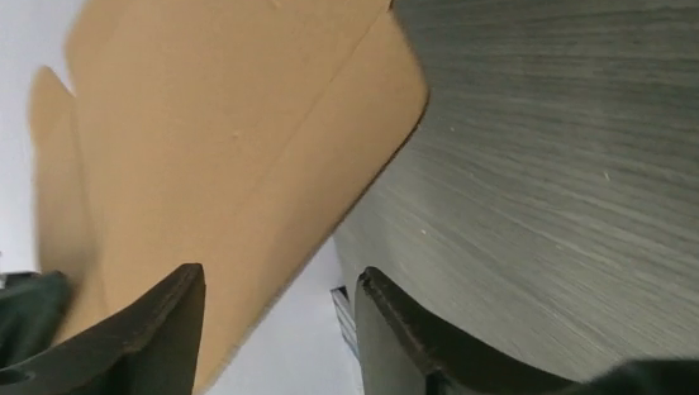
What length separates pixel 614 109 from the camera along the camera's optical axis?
0.158m

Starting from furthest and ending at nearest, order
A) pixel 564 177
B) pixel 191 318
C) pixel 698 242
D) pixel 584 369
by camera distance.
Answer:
pixel 584 369, pixel 564 177, pixel 698 242, pixel 191 318

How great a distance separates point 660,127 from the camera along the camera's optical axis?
146 millimetres

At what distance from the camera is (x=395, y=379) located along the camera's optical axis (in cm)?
9.5

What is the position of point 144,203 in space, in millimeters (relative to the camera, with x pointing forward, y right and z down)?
(225, -87, 2)

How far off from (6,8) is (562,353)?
0.583m

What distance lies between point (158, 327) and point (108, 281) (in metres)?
0.160

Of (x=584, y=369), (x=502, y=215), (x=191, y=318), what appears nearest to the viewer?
(x=191, y=318)

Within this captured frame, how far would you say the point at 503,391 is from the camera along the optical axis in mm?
67

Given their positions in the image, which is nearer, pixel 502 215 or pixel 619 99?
pixel 619 99

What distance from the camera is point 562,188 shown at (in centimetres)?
19.2

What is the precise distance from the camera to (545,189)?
0.201 metres

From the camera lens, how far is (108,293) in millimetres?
233

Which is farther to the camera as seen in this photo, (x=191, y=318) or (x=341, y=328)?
(x=341, y=328)

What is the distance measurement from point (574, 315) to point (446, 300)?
129 millimetres

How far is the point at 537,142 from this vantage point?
197 millimetres

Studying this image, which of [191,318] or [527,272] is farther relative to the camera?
[527,272]

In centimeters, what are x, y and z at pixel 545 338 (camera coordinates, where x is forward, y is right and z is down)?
(23.7, 8.1, 5.9)

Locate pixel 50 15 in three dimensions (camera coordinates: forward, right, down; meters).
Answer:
(0.538, -0.311, -0.189)

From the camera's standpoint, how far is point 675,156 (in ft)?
0.473

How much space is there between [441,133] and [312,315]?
0.523 m

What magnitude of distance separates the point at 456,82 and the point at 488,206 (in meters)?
0.056
